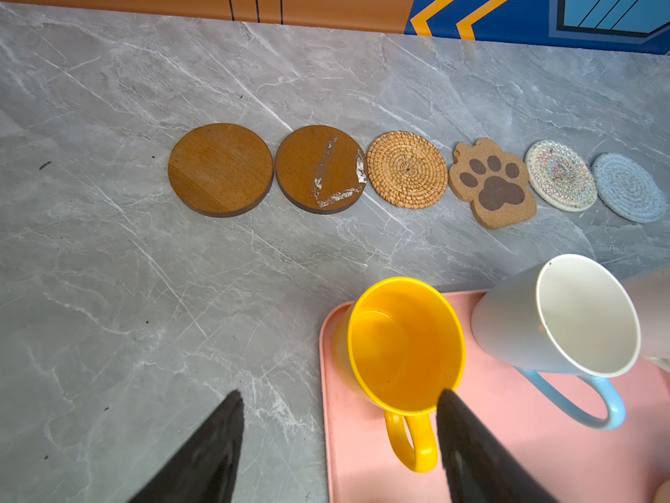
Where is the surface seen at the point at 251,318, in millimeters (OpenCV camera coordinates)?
(-80, 60, 275)

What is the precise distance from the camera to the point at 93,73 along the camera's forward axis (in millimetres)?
344

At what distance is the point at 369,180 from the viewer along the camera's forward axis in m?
0.342

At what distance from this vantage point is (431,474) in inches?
9.82

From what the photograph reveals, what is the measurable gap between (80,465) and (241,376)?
0.417 ft

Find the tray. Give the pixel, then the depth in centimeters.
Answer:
(515, 435), 26.8 centimeters

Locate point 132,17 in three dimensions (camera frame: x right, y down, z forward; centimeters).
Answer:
(-27.2, -29.5, 38.1)

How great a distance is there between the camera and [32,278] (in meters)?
0.263

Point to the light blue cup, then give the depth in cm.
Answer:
(511, 331), 23.1 cm

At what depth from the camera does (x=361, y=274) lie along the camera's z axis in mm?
303

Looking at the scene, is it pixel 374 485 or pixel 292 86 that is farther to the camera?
pixel 292 86

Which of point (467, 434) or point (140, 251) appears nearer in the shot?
point (467, 434)

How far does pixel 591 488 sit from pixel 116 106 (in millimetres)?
617

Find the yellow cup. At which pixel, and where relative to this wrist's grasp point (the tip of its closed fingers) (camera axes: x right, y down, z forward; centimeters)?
(402, 348), offset (6.3, 3.7, 17.4)

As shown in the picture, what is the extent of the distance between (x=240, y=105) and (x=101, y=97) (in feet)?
0.512

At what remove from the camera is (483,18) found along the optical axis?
1.519 ft

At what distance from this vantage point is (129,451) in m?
0.232

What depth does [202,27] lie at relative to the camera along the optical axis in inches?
15.40

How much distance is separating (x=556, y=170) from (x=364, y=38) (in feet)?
1.093

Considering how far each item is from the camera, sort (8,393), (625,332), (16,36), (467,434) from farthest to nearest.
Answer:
(16,36), (8,393), (625,332), (467,434)
